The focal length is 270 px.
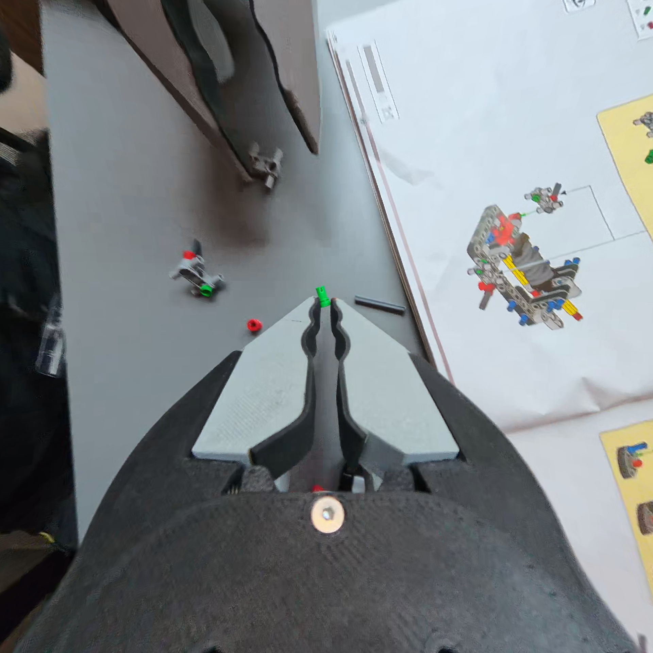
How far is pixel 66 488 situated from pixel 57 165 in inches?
12.49

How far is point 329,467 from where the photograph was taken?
17.5 centimetres

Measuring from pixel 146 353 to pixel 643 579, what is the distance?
12.83 inches

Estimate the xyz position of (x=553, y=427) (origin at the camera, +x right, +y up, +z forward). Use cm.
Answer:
(13.1, -5.8, 15.8)

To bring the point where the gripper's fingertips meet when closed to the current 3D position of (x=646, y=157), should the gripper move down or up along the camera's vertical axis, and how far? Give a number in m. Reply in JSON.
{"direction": "up", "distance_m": 0.081}

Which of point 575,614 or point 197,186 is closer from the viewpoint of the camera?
point 575,614

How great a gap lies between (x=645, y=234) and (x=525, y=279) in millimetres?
66

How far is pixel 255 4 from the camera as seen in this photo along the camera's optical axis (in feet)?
0.301

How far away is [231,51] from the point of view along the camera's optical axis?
7.13 inches

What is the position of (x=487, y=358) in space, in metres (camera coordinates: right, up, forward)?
(0.090, -0.018, 0.153)

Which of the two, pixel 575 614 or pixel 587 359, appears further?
pixel 587 359

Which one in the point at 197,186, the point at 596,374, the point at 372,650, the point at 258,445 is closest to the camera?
the point at 372,650

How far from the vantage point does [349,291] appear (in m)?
0.175

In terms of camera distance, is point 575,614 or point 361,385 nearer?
point 575,614

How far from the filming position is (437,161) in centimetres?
16.5

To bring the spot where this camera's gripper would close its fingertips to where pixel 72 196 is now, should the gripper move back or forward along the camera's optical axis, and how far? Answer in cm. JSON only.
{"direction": "forward", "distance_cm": 3.9}

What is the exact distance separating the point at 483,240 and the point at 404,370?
0.382 ft

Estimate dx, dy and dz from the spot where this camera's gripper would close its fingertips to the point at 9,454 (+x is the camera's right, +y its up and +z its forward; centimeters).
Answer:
(-26.6, -12.1, 7.7)

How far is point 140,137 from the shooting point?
0.187m

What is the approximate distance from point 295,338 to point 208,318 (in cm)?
10.6

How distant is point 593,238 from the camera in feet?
0.506

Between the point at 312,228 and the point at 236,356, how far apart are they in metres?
0.113

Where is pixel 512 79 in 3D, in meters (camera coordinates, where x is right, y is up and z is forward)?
(0.110, 0.147, 0.163)

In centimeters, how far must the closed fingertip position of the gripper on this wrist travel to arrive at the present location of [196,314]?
9.3

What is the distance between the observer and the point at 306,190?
0.581 feet

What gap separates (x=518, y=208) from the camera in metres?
0.159

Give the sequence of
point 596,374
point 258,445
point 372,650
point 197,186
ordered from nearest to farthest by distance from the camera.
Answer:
point 372,650 → point 258,445 → point 596,374 → point 197,186
